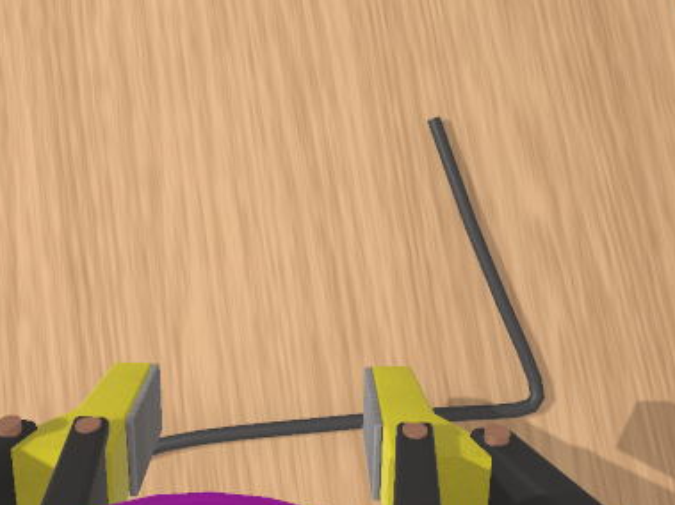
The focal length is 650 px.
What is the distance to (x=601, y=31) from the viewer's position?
0.772ft

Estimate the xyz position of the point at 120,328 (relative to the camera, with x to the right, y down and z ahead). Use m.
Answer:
(-0.076, 0.026, 0.224)

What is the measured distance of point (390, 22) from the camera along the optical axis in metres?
0.231

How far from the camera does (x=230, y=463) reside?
0.739ft

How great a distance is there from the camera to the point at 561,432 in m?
0.231

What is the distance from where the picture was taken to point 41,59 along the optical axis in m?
0.224

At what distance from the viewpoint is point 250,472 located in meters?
0.226

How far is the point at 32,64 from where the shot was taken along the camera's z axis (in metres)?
0.224

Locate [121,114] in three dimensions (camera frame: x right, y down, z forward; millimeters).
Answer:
(-78, -50, 225)

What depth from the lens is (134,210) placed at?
8.86 inches

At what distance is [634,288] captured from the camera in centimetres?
23.4

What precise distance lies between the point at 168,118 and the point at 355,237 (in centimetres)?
8.0

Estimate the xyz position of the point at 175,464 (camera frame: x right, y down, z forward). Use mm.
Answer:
(-55, 71, 224)
